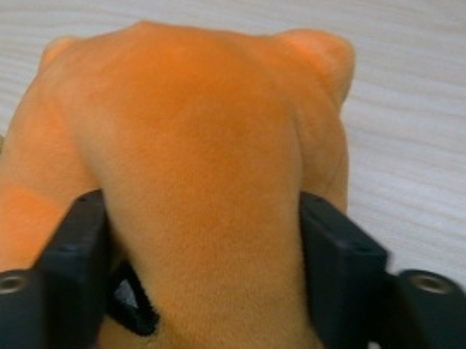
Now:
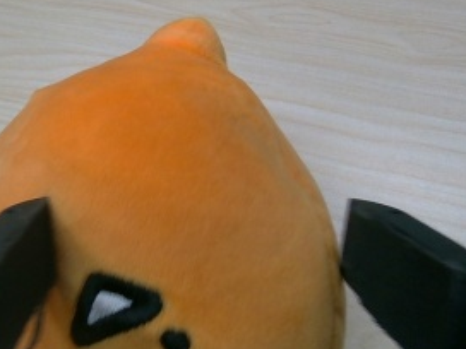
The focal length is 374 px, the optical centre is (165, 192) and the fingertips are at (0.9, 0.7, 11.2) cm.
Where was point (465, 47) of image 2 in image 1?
out of view
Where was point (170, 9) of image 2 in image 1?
out of view
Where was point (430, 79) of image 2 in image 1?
[458, 48]
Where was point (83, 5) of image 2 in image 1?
out of view
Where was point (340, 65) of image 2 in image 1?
[362, 31]
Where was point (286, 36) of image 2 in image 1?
[307, 0]
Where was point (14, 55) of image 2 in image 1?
[18, 11]
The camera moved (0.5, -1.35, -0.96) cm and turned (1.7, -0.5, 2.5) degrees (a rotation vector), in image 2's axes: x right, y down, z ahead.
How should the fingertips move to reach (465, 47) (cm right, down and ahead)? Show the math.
Match in image 1: out of view, so can't triangulate
Estimated depth ≈ 20.2 cm
Right of the camera ≈ 16.4 cm
Down from the camera ≈ -8.0 cm
Offset = (right, down, depth) - fingertips = (16.4, -8.0, 20.2) - (0.9, 0.7, 11.2) = (15.5, -8.7, 9.0) cm
Is that point where the fingertips would close? no
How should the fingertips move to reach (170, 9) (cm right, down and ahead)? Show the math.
Match in image 1: out of view, so can't triangulate
Estimated depth ≈ 26.2 cm
Right of the camera ≈ 0.3 cm
Down from the camera ≈ -13.0 cm
Offset = (right, down, depth) - fingertips = (0.3, -13.0, 26.2) - (0.9, 0.7, 11.2) = (-0.6, -13.7, 15.0) cm
Is that point where the fingertips would close? no
